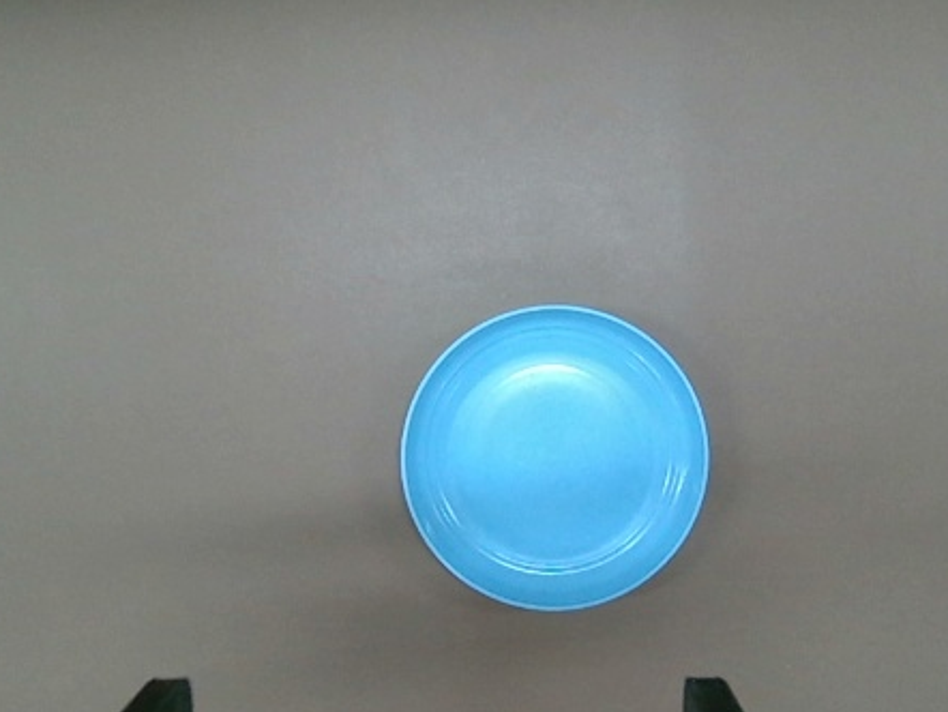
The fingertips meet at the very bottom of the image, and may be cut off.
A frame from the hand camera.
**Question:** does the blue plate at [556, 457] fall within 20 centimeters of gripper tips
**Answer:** No.

